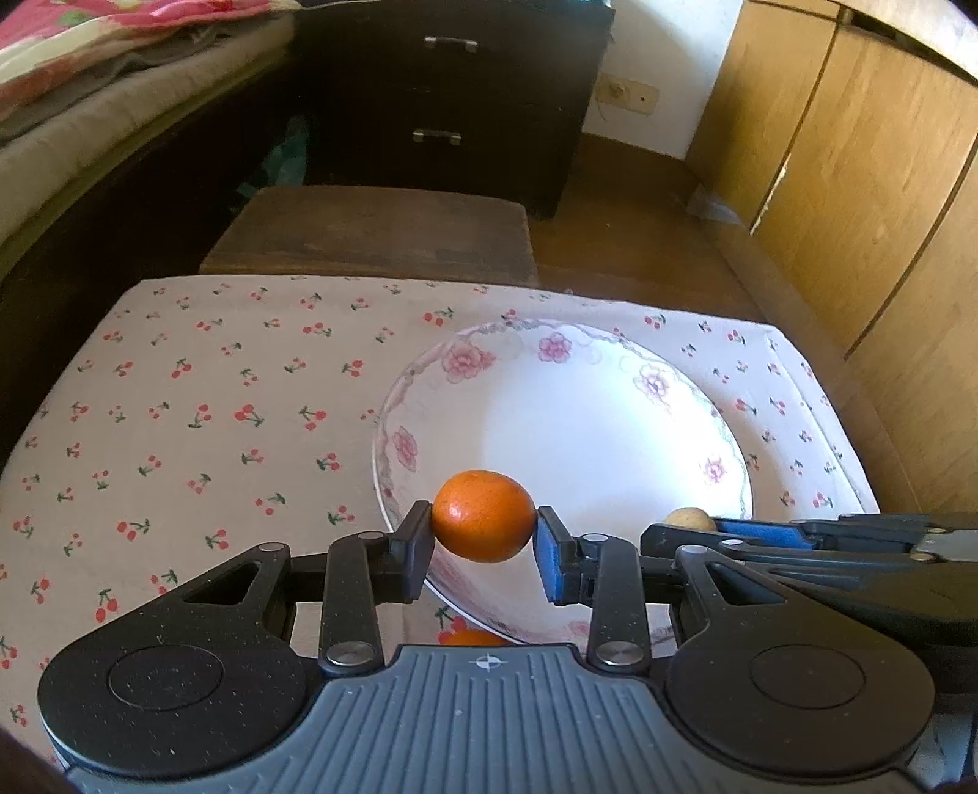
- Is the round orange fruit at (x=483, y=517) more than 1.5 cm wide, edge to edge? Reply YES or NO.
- YES
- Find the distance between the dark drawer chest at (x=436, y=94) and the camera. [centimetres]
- The depth is 69.0 cm.
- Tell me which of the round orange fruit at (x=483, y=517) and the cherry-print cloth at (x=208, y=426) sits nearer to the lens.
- The closer one is the round orange fruit.
